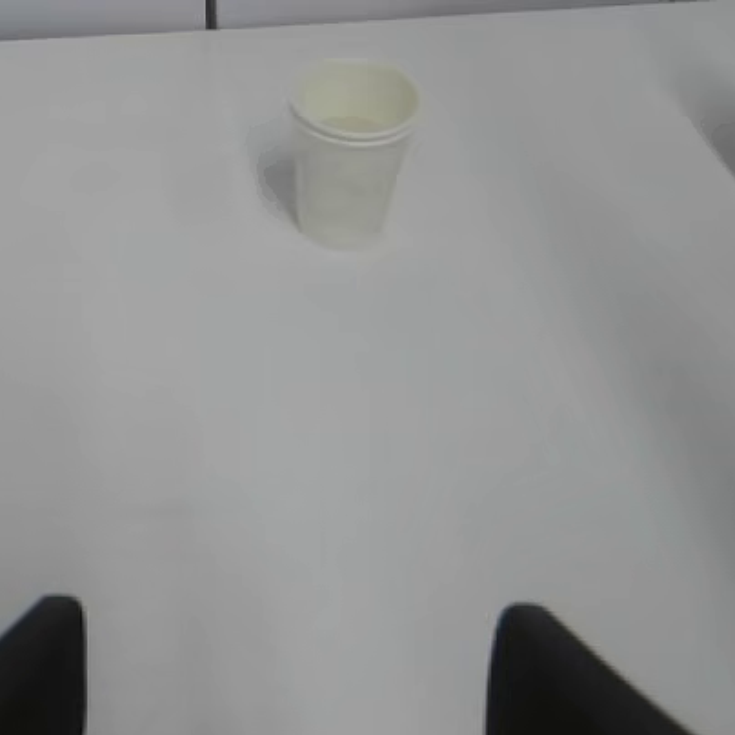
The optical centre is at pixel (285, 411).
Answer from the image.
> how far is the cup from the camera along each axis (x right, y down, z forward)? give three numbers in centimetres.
(3.9, -16.8, 49.7)
